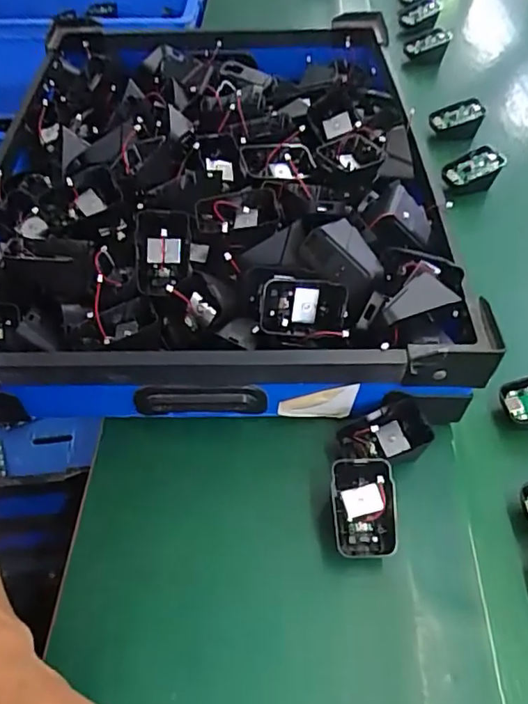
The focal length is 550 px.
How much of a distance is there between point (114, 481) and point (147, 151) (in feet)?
1.036

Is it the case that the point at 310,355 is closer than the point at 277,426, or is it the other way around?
the point at 310,355

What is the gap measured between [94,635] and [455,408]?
1.081 ft

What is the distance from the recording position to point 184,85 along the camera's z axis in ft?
2.299

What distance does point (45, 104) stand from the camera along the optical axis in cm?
62.3

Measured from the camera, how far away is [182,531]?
41.6 centimetres

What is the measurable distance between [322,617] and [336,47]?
722 millimetres

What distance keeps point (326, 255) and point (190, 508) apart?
0.767 feet

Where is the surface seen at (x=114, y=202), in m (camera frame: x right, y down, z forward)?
(-0.129, -0.126, 0.487)

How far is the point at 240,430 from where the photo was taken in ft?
1.508

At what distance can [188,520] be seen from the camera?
41.9 cm

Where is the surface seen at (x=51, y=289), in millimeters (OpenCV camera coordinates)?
(-171, -49, 448)

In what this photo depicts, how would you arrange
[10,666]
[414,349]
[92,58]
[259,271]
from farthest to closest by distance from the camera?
1. [92,58]
2. [259,271]
3. [414,349]
4. [10,666]

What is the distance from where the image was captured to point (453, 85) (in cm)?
107.3

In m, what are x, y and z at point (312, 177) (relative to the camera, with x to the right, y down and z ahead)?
(0.045, -0.161, 0.541)

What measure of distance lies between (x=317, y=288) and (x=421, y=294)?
0.082 metres

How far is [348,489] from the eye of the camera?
1.311ft

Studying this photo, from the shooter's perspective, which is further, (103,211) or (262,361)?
(103,211)

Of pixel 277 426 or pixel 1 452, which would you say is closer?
pixel 277 426

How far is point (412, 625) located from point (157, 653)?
0.586ft

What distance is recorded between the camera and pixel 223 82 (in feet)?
2.389

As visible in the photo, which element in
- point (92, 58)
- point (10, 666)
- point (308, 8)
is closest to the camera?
point (10, 666)

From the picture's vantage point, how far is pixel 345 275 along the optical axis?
0.462m
